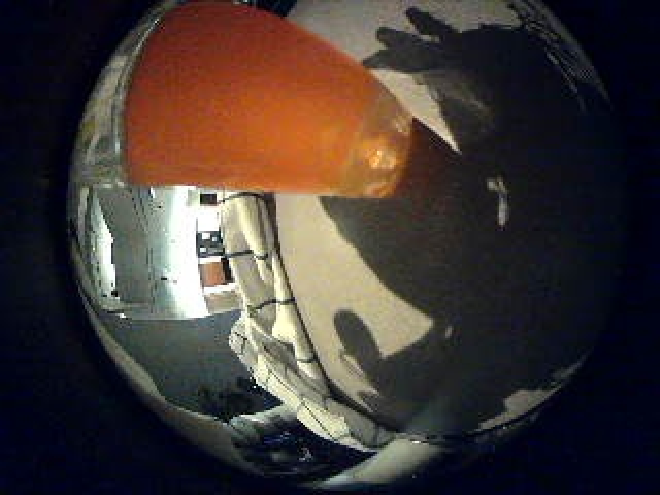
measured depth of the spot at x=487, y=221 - 3 centimeters
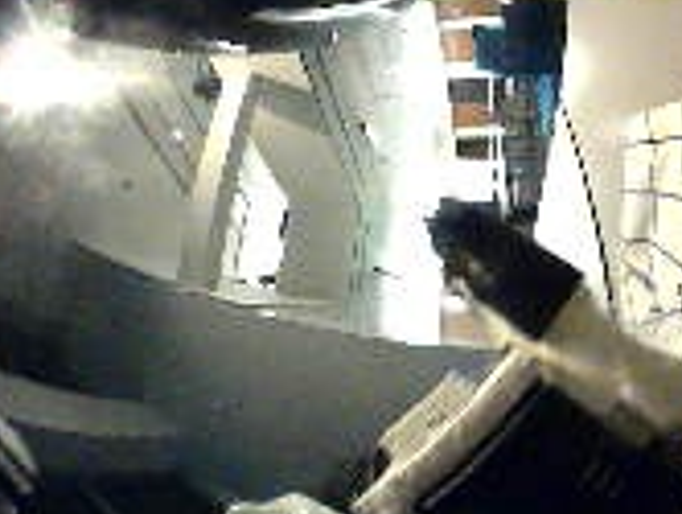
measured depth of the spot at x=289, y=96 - 366 centimeters
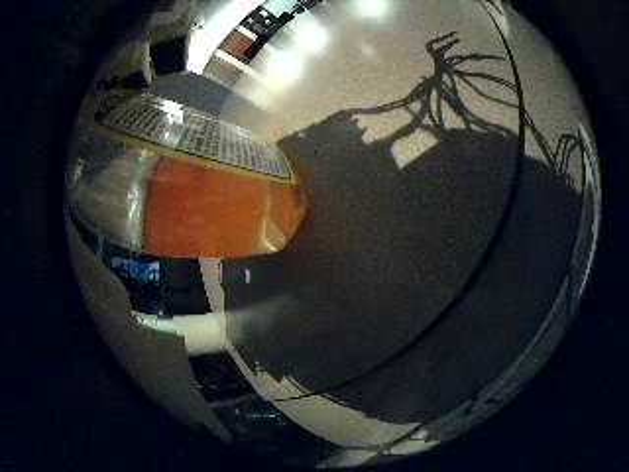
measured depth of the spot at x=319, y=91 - 10 centimeters
